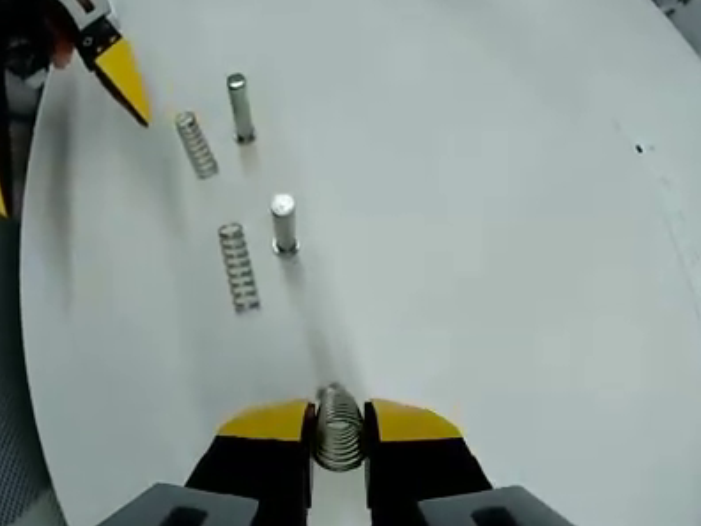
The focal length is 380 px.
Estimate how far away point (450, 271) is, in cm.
22.9
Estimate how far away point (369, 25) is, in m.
0.313
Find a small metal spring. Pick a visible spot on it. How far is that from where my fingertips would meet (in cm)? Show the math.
Where the fingertips would meet: at (336, 413), depth: about 12.5 cm
Small metal spring: at (234, 247), depth: about 22.4 cm
Forward = object depth - fingertip depth = 22.4 - 12.5 = 9.9 cm
Right of the fingertips: about -5.9 cm
Down from the fingertips: about -5.9 cm
Total distance = sqrt(forward^2 + right^2 + down^2) = sqrt(9.9^2 + (-5.9)^2 + (-5.9)^2) = 12.9 cm
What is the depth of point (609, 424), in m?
0.194
